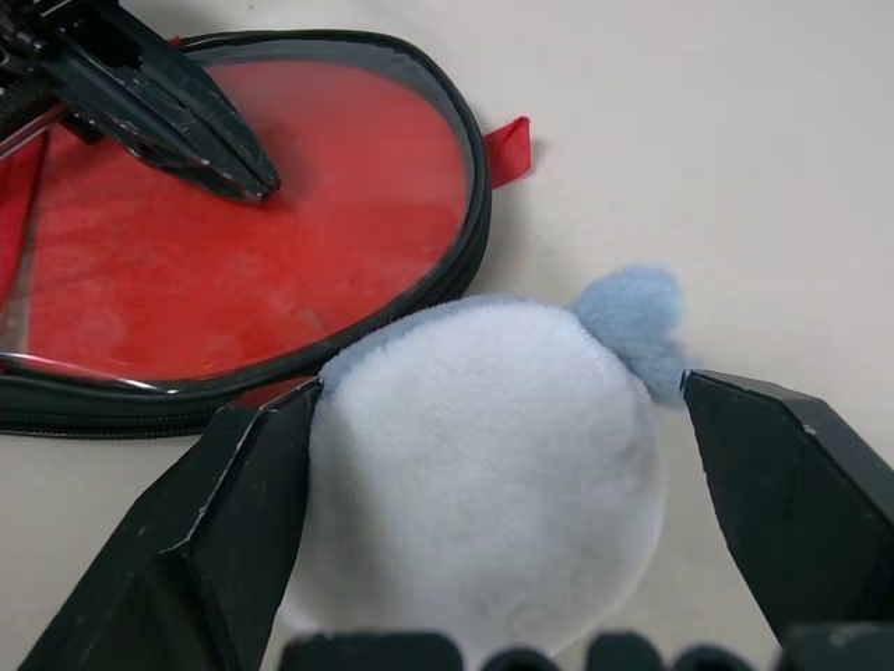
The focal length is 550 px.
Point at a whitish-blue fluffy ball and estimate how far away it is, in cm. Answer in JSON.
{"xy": [481, 446], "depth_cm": 9.0}
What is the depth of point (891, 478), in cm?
6.2
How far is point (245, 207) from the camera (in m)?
0.178
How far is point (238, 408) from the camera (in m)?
0.077
